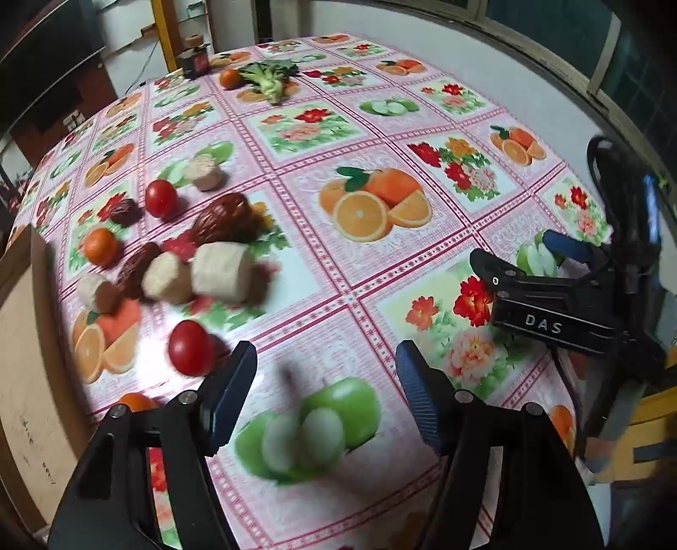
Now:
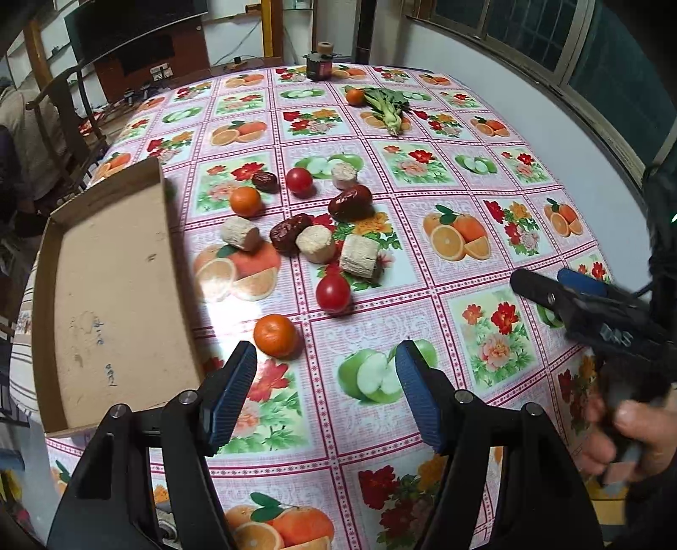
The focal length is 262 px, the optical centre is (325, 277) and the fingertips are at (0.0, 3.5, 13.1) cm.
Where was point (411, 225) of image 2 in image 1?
[302, 207]
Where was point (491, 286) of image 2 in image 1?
[442, 261]
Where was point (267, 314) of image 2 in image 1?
[125, 393]
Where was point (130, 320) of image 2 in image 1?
[43, 413]
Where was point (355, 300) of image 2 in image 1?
[231, 345]
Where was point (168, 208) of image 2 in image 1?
[48, 277]
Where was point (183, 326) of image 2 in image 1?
[61, 421]
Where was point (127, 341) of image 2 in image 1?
[46, 435]
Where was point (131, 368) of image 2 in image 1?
[57, 462]
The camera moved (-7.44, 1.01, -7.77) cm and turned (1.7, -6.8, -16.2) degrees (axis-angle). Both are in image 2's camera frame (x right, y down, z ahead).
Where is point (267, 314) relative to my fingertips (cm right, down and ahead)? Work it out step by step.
Match in image 1: (125, 393)
Lens distortion: too large to triangulate
Depth by eye ≈ 20.0 cm
Right of the camera ≈ -4.6 cm
Down from the camera ≈ 2.9 cm
Offset = (right, down, depth) − fingertips = (-4.6, 2.9, 20.0) − (0.0, 3.5, 13.1) = (-4.6, -0.6, 6.9) cm
Between the fingers? no
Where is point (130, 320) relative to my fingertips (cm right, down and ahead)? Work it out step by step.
Match in image 1: (43, 413)
Lens distortion: too large to triangulate
Depth by eye ≈ 20.1 cm
Right of the camera ≈ -19.2 cm
Down from the camera ≈ 4.2 cm
Offset = (right, down, depth) − fingertips = (-19.2, 4.2, 20.1) − (0.0, 3.5, 13.1) = (-19.2, 0.7, 7.0) cm
Between the fingers? no
